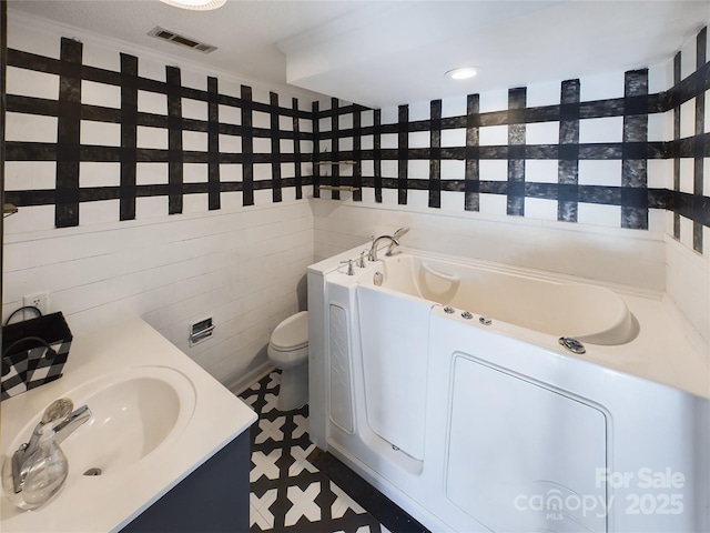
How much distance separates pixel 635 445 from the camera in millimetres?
1069

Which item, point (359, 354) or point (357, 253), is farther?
point (357, 253)

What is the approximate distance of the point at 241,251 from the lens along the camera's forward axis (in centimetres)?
243

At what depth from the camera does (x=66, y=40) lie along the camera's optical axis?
1.51 m

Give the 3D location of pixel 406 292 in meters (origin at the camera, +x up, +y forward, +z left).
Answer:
(-0.19, 2.38, -0.37)

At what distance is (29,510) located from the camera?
32.4 inches

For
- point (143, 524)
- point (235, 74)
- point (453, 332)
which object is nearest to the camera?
point (143, 524)

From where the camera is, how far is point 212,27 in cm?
153

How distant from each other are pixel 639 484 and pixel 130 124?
2.63 meters

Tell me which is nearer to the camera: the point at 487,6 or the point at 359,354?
the point at 487,6

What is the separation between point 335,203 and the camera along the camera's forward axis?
2.89 meters

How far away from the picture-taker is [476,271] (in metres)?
2.18

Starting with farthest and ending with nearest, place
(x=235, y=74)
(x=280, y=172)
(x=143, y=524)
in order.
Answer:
(x=280, y=172) > (x=235, y=74) > (x=143, y=524)

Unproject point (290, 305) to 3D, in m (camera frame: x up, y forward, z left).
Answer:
(-0.34, 2.91, 0.57)

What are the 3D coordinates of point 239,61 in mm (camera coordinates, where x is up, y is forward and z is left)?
(1220, 1979, 691)

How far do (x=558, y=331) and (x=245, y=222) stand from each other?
7.07ft

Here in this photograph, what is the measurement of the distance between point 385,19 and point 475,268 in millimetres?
1471

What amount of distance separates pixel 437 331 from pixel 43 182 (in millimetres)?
1890

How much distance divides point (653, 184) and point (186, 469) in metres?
2.32

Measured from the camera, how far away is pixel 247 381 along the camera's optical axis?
8.53 feet

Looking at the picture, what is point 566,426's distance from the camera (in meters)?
1.19

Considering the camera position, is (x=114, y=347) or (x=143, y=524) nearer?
(x=143, y=524)

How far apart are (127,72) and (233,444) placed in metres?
1.88
